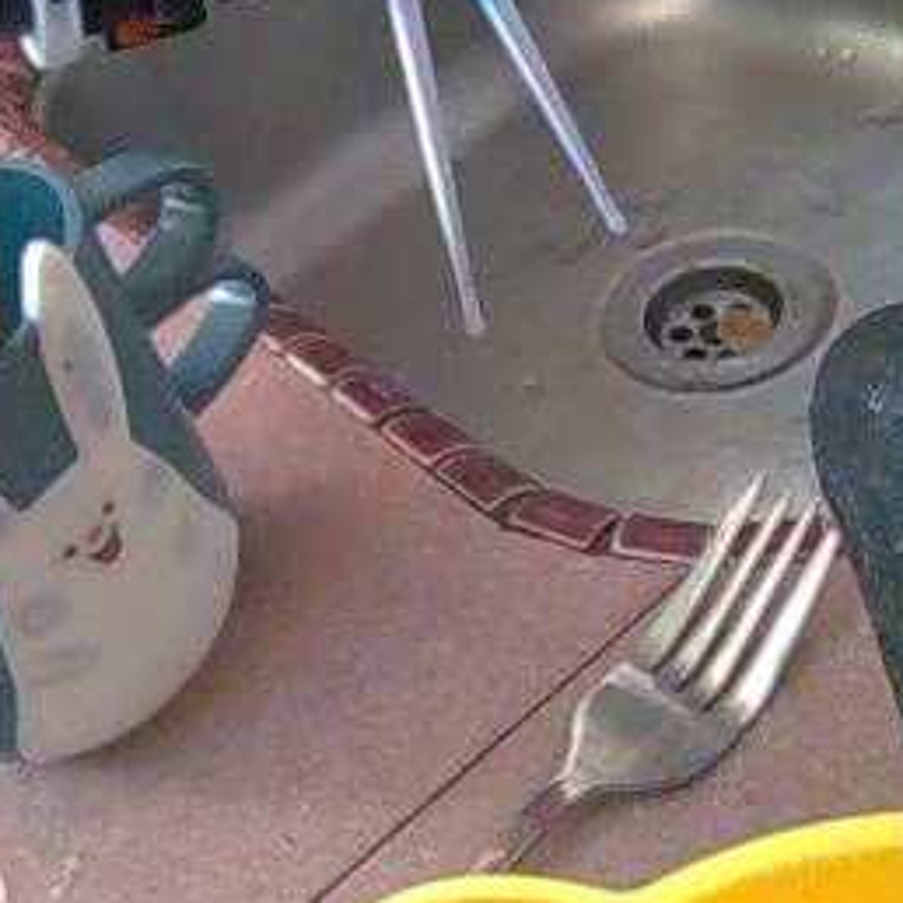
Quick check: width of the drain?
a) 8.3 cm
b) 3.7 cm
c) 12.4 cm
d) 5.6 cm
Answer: a) 8.3 cm
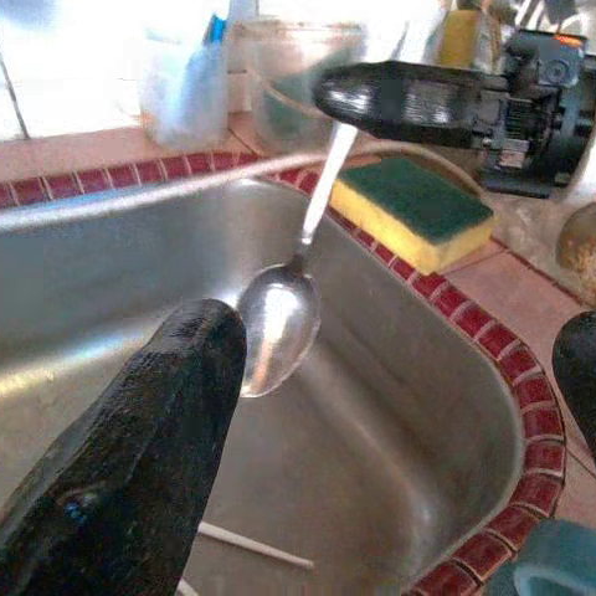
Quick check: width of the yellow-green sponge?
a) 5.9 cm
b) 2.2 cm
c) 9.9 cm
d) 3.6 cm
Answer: c) 9.9 cm
